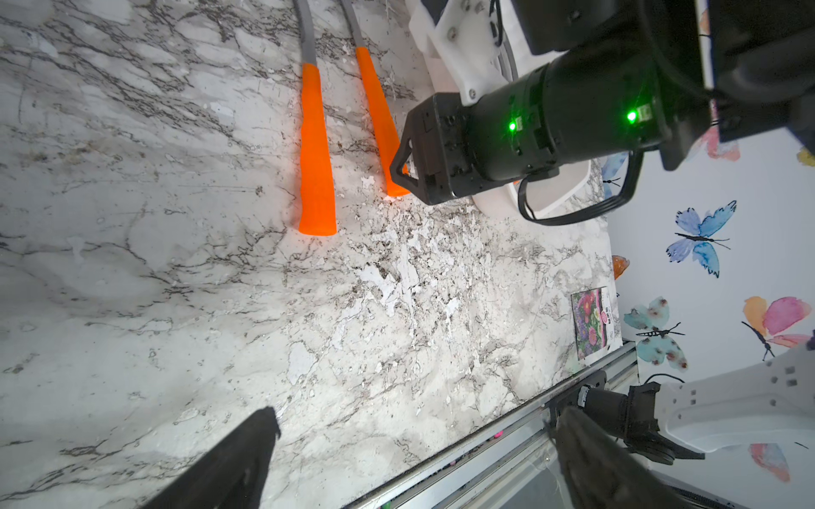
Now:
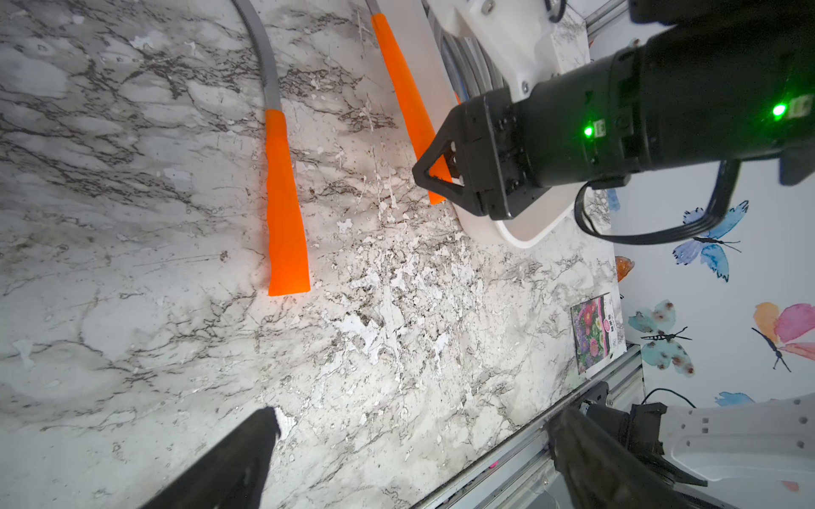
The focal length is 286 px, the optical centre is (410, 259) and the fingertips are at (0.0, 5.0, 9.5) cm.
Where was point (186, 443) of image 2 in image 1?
[216, 361]
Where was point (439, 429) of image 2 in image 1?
[448, 390]
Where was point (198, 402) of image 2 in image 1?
[229, 324]
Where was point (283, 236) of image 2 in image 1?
[314, 180]
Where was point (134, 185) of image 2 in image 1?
[183, 112]
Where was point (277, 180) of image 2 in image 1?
[310, 128]
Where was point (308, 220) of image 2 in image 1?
[336, 171]
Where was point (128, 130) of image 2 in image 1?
[181, 63]
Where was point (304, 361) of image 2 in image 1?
[327, 301]
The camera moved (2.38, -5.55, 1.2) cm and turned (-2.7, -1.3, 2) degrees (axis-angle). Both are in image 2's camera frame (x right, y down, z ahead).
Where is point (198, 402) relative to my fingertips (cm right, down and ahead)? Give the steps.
In image 1: (229, 324)
Lens distortion: small
With the camera's turn undone = (229, 324) rotated by (2.7, 1.3, -2) degrees = (242, 315)
Disparity in y = 315 - 402 = -87 px
Pixels from centre = 315 - 259 = 56 px
Depth = (focal length * move down - pixels from centre * move ahead) / disparity = (286 * (-5.55) - 56 * 1.2) / (-87) = (-1587.3 - 67.2) / (-87) = -1654.5 / (-87) = 19.0 cm
Right of the camera ≈ -14.1 cm
Down from the camera ≈ 9.0 cm
From the fingertips = (right, down, depth) - fingertips = (-14.1, 9.0, 19.0) - (0.0, 5.0, 9.5) = (-14.1, 4.0, 9.5) cm
Is that point where the fingertips would close? no
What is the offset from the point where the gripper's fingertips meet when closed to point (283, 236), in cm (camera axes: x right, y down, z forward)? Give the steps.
In image 1: (314, 180)
Lens distortion: small
With the camera's turn undone = (314, 180) rotated by (2.7, 1.3, -2) degrees = (317, 169)
Disparity in y = 169 - 236 = -67 px
Pixels from centre = 169 - 259 = -90 px
Depth = (focal length * move down - pixels from centre * move ahead) / disparity = (286 * (-5.55) - (-90) * 1.2) / (-67) = (-1587.3 - (-108)) / (-67) = -1479.3 / (-67) = 22.1 cm
Right of the camera ≈ -9.9 cm
Down from the camera ≈ -1.6 cm
From the fingertips = (right, down, depth) - fingertips = (-9.9, -1.6, 22.1) - (0.0, 5.0, 9.5) = (-9.9, -6.6, 12.6) cm
Is that point where the fingertips would close? no
